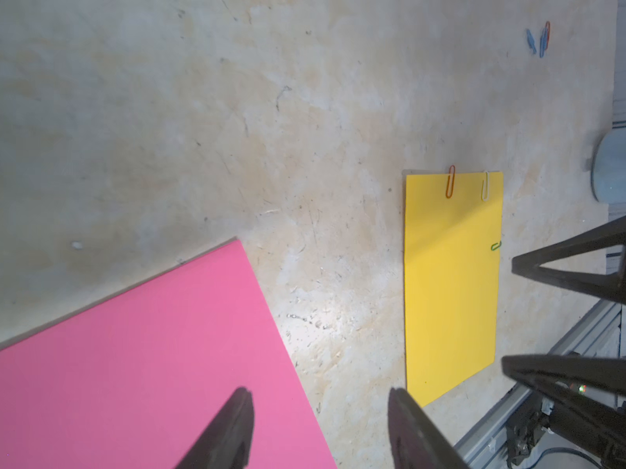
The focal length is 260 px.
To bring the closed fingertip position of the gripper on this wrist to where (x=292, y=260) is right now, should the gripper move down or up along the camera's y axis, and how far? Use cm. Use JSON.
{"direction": "up", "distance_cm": 3.9}

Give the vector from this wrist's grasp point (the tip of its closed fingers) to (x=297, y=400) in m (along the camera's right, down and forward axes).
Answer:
(-0.012, 0.056, 0.089)

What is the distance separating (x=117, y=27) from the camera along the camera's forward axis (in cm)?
12.5

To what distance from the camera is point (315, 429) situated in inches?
7.51

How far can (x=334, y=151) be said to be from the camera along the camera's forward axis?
18.3 centimetres

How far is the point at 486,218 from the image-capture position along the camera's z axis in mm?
272

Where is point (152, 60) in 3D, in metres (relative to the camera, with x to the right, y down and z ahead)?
(-0.078, -0.079, 0.132)

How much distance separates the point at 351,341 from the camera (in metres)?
0.201

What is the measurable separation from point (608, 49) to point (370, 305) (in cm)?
50.1

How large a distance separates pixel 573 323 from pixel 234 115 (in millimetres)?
560

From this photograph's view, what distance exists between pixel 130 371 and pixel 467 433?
0.362 metres

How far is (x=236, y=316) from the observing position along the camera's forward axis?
158 millimetres

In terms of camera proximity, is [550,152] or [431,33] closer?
[431,33]

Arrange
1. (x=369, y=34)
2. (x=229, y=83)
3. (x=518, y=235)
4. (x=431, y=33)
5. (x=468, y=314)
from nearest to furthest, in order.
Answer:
(x=229, y=83) < (x=369, y=34) < (x=431, y=33) < (x=468, y=314) < (x=518, y=235)

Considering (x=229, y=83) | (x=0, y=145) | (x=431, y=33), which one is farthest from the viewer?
(x=431, y=33)

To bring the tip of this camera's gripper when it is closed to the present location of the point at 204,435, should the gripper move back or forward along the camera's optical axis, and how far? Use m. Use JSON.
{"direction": "back", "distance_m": 0.024}

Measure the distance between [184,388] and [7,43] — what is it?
166mm

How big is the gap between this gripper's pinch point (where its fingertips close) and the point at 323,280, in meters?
0.097

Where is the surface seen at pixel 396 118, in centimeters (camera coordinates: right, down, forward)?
(6.4, -8.3, 20.7)

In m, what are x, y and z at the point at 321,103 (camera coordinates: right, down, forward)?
(0.006, -0.080, 0.176)

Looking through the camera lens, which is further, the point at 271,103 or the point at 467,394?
the point at 467,394

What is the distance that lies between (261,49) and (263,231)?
3.87 inches

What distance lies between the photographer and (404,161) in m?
0.214

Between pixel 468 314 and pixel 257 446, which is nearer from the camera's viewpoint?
pixel 257 446

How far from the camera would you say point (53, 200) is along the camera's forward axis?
117mm

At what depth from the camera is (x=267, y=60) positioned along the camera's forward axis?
0.158 meters

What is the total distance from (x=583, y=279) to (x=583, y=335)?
37.3cm
